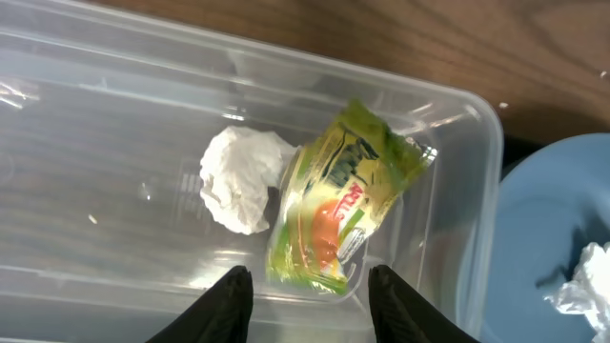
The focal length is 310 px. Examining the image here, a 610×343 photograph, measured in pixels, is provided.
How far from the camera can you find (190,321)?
60 mm

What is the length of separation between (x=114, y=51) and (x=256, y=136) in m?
0.12

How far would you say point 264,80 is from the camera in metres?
0.21

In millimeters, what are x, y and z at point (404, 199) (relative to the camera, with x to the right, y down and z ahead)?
(70, 19, 221)

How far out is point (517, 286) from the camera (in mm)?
231

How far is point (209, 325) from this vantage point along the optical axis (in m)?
0.06

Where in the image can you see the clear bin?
(96, 143)

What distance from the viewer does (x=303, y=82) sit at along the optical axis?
8.51 inches

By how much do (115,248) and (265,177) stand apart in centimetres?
10.9

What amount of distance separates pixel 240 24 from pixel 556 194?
26.9cm

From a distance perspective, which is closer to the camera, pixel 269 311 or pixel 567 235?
pixel 269 311

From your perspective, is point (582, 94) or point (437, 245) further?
point (582, 94)

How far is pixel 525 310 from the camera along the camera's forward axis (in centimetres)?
23.1

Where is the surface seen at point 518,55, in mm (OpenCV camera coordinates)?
(165, -92, 240)

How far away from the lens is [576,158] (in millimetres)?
213

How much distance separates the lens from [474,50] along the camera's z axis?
0.23m

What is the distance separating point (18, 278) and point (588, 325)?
40.1 cm
